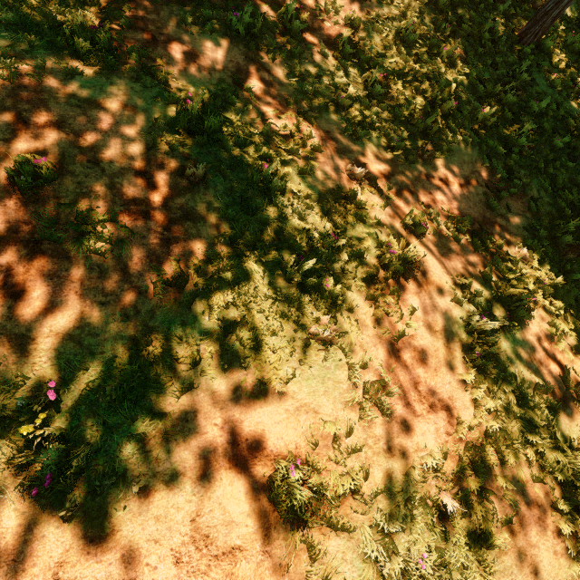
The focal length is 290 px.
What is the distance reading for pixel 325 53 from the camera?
670 cm

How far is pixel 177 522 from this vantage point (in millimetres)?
2795

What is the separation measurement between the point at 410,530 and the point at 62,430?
12.8ft

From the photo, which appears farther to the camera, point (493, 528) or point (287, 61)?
point (287, 61)

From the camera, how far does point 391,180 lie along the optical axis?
5926 millimetres

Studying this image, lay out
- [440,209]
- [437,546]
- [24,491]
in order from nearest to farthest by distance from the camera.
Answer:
1. [24,491]
2. [437,546]
3. [440,209]

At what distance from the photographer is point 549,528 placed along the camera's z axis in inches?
153

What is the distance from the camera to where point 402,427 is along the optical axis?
12.6 feet

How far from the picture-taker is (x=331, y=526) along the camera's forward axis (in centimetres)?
314

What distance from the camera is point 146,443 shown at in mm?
2969

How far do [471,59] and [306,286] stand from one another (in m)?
8.78

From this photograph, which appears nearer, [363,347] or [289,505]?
[289,505]

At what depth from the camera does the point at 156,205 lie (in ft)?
13.4

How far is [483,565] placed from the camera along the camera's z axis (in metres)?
3.47

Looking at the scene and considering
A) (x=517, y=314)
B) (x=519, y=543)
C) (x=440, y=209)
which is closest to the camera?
(x=519, y=543)

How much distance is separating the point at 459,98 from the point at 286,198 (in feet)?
20.0

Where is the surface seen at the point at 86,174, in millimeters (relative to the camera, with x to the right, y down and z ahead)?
(-2760, -1567, 3934)

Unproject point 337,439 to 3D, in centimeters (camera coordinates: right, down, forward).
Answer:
(58, 182, 351)

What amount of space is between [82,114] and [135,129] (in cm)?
72

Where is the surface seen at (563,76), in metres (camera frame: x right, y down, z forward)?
(8.05, -6.28, 8.54)

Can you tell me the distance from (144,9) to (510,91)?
892 centimetres

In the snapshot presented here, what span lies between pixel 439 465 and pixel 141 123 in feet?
21.5

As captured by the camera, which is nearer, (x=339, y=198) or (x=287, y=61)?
(x=339, y=198)
